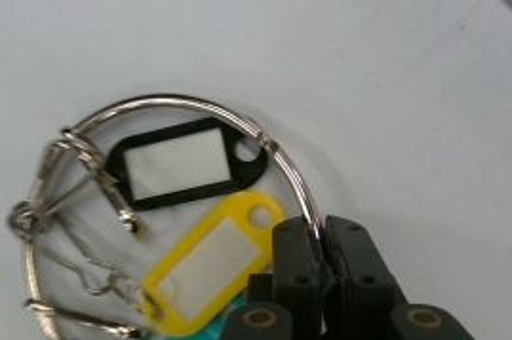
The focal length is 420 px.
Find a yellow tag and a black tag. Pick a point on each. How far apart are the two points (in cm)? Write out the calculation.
Yellow tag: pixel (206, 266), depth ~ 11.4 cm
Black tag: pixel (185, 170), depth ~ 11.6 cm
Gap across the image ~ 2.8 cm
Depth gap = 11.6 - 11.4 = 0.2 cm
Distance = sqrt(gap across the image**2 + depth gap**2) = sqrt(2.8**2 + 0.2**2) = 2.8 cm
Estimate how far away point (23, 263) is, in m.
0.123
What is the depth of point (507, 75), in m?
0.107
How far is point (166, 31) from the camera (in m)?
0.118
